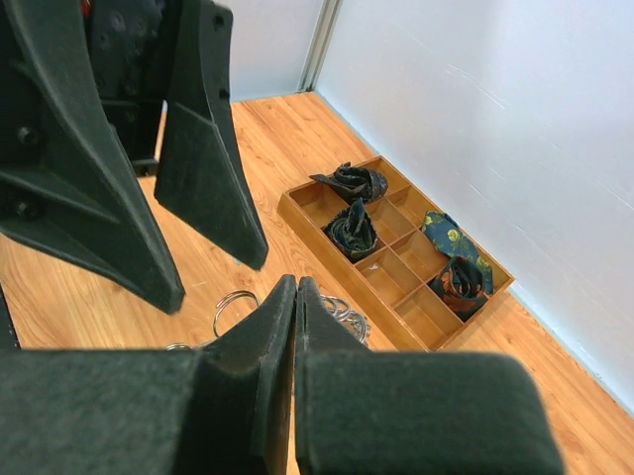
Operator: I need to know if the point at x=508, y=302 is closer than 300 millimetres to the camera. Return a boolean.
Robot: false
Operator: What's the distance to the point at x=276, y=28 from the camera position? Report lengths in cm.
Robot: It's 84 centimetres away.
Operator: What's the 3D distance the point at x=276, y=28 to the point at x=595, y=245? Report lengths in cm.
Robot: About 75 centimetres.
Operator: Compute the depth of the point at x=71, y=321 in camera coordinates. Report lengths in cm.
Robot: The camera is 46 centimetres from the point at x=71, y=321.
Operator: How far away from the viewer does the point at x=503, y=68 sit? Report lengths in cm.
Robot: Somewhere near 64 centimetres.
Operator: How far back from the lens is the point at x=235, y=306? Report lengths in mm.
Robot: The depth is 539 millimetres.
